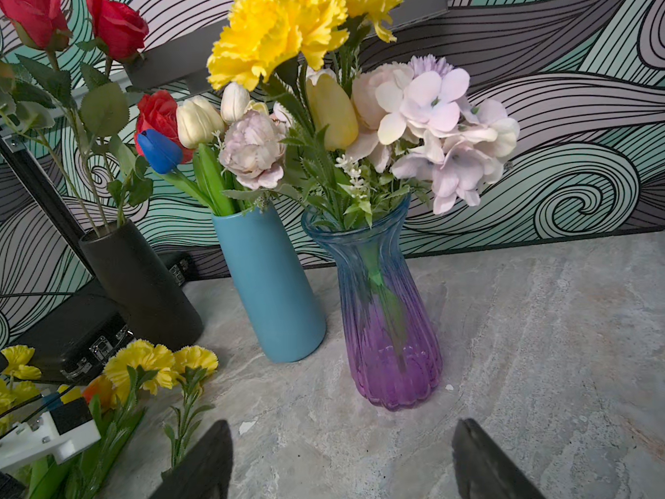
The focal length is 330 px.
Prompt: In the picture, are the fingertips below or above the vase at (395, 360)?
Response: Below

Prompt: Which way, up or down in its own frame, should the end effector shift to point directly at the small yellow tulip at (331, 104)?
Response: up

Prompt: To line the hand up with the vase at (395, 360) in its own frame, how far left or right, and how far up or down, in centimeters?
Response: right by 5.7, down by 15.3

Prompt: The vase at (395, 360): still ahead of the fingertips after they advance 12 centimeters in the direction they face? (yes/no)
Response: Yes

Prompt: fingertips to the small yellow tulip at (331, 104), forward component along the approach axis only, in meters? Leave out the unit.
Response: 0.160

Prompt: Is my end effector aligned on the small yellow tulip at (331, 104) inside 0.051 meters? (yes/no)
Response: No

